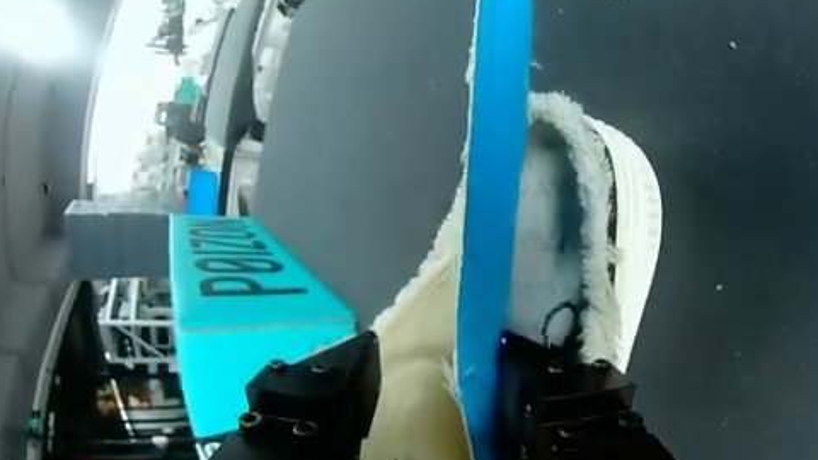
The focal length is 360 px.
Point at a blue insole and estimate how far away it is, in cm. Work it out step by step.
Position in the image: (493, 217)
Edges: (463, 213), (516, 216)
Size in the image = √((516 - 463)² + (216 - 213)²) = 53 px
Physical size ≈ 1.3 cm
Depth = focal length · physical size / size in the image = 360 · 1.3 / 53 = 8.8 cm
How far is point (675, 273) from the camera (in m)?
0.12
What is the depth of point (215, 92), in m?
1.44
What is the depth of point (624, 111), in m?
0.14
